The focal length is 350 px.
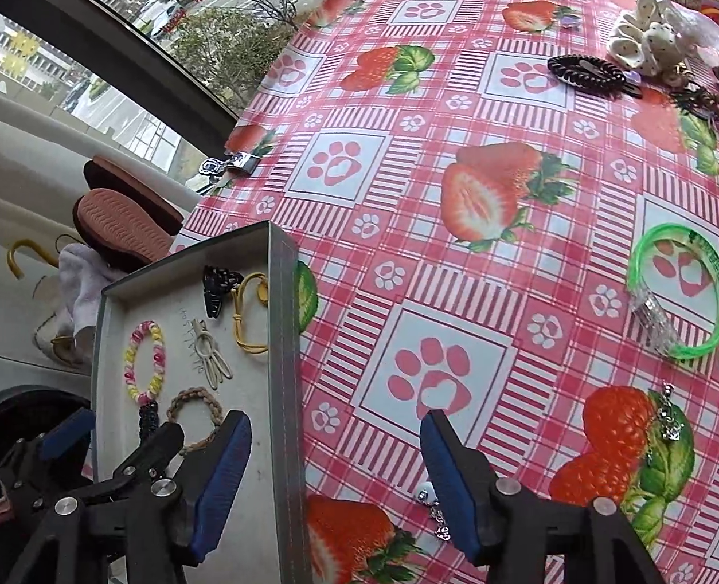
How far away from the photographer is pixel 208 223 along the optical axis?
0.316 m

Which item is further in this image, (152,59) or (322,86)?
(152,59)

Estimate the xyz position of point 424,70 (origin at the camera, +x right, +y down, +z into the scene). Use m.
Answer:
(0.060, -0.198, 0.267)

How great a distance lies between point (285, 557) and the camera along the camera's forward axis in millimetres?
151

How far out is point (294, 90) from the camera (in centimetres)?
33.6

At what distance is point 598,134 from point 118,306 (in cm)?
44.6

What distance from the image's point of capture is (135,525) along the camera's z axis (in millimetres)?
52

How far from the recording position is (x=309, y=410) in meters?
0.210

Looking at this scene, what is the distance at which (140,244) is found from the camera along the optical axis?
49.0cm

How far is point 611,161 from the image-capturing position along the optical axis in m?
0.181

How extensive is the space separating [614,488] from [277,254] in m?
0.243

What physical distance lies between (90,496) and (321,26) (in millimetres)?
498

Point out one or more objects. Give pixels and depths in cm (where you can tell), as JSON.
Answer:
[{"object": "small silvery charm", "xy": [437, 514]}, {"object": "desk", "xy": [458, 259], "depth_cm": 20.4}]

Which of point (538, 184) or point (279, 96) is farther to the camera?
point (279, 96)

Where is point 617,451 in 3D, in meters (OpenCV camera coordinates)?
(0.138, 0.078, 0.134)

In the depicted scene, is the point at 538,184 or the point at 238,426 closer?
the point at 238,426

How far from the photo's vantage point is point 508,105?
0.737 feet

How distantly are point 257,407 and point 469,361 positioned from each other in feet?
0.453
